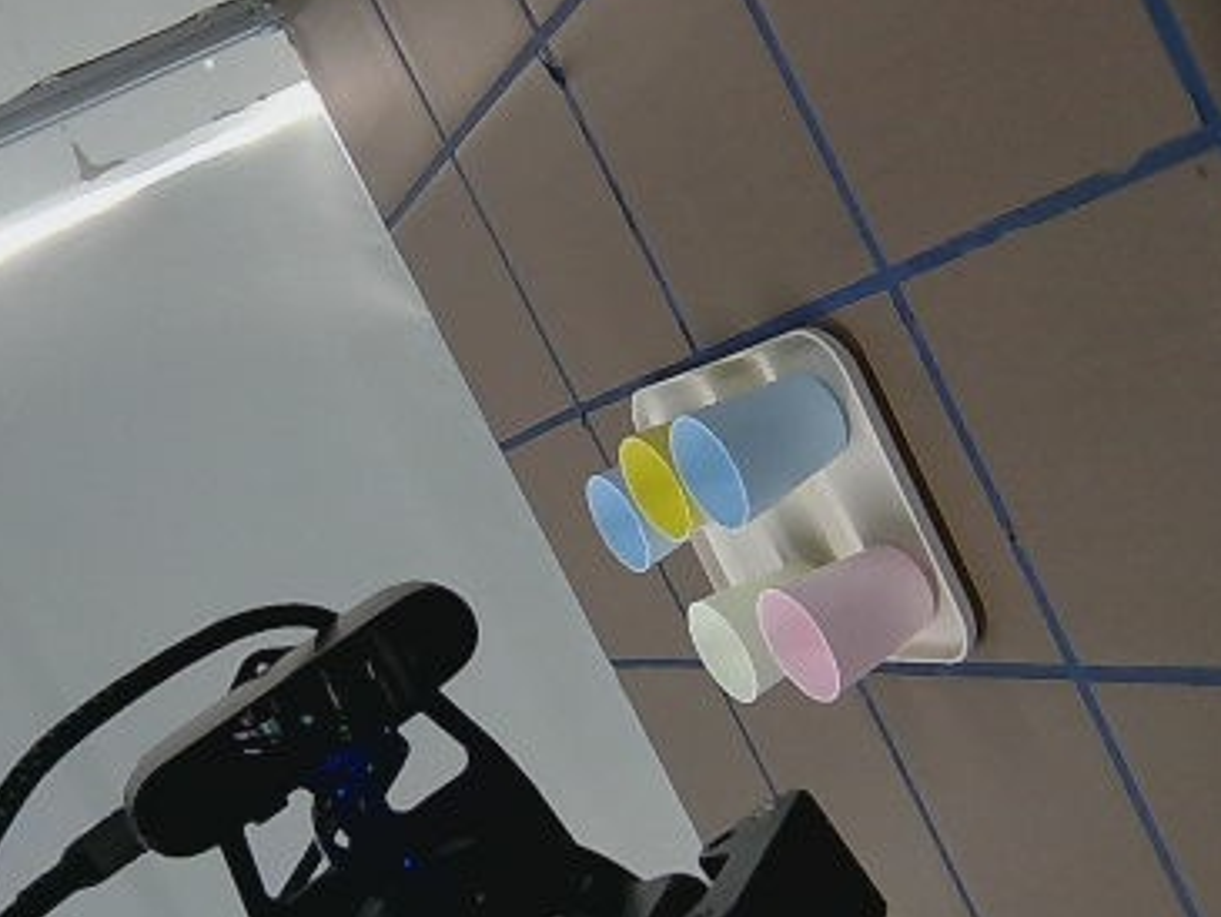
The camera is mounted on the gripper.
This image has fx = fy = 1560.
<question>4.4in of clearance, enough for the cup located at (x=831, y=620)? (Y/N)</question>
<answer>Y</answer>
<question>Quick question, how long is the cup located at (x=831, y=620) in inches? Just the number.</question>
<answer>4</answer>
<question>Camera-to-cup located at (x=831, y=620) range in inches? Just the number.</question>
<answer>35</answer>
